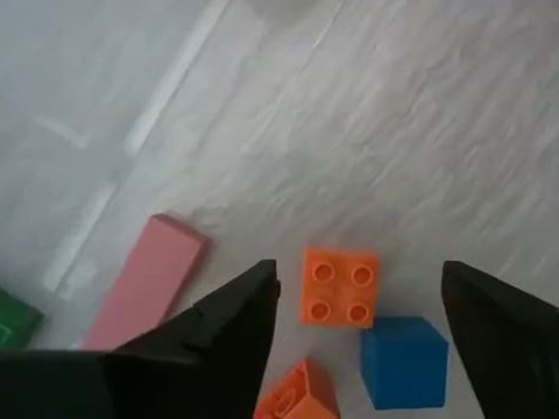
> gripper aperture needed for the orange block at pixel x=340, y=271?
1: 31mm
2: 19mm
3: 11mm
1
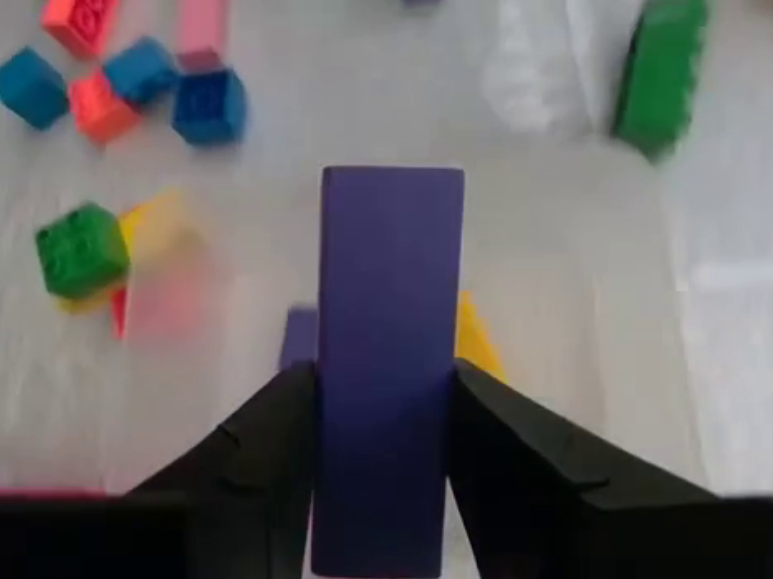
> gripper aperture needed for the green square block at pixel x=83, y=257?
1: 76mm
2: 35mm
2
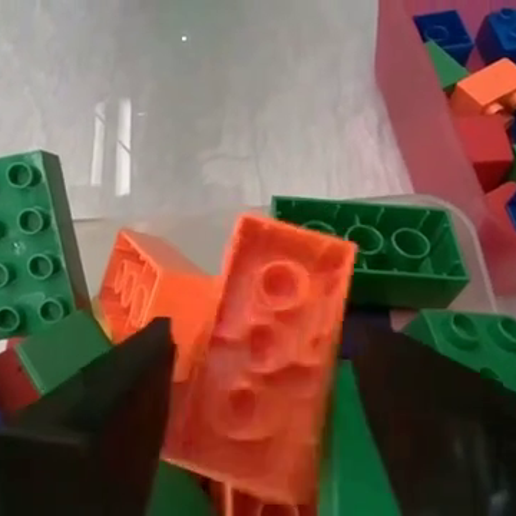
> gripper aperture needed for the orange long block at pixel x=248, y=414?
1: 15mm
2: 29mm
2
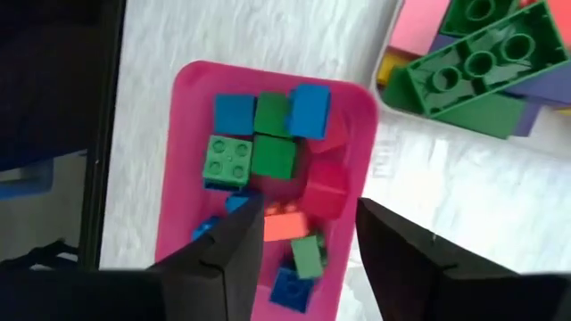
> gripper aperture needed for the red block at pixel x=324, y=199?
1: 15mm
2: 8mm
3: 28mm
3
